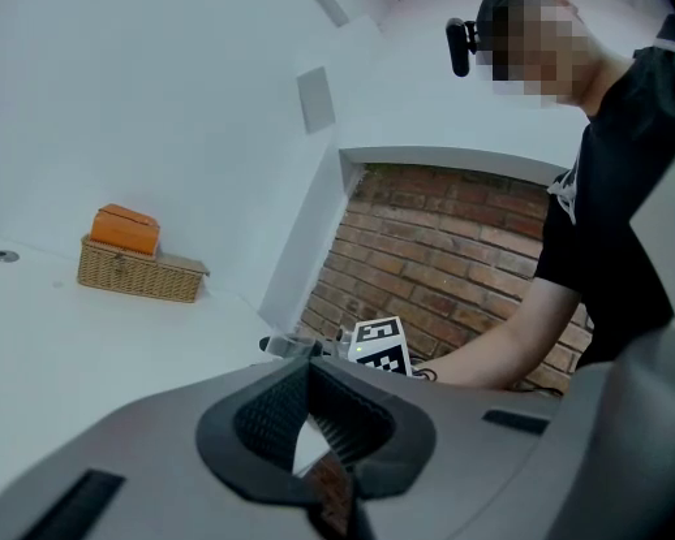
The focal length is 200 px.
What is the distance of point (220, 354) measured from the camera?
33.4 cm

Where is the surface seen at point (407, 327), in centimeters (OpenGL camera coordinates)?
(20.0, -16.2, -54.3)

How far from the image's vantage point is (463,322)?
1.554 feet

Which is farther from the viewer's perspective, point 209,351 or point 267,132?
point 267,132

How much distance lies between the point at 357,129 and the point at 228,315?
0.71 meters

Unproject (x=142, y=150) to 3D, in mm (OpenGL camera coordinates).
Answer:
(-468, 301, -296)

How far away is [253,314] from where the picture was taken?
22.45 inches

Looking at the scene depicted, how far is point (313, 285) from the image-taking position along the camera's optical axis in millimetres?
739

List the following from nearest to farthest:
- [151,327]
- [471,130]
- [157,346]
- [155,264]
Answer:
[157,346], [151,327], [155,264], [471,130]

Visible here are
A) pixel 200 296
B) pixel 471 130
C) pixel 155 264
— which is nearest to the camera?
pixel 155 264

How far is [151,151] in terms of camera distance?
1.036ft

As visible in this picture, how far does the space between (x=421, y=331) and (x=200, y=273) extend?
2.008 ft

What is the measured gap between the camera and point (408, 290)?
56.6cm

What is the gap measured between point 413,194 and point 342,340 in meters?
0.56

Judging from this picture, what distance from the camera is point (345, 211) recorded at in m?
0.74

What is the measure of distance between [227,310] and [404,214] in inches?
24.68

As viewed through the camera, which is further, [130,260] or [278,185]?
[278,185]

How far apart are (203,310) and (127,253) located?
0.789 ft

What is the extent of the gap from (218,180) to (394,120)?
1.822 feet

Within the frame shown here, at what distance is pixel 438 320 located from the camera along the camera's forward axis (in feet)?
1.66

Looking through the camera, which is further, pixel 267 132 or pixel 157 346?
pixel 267 132

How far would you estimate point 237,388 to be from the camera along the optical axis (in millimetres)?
66

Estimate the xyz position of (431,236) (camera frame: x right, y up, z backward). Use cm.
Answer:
(28.2, 9.9, -56.3)
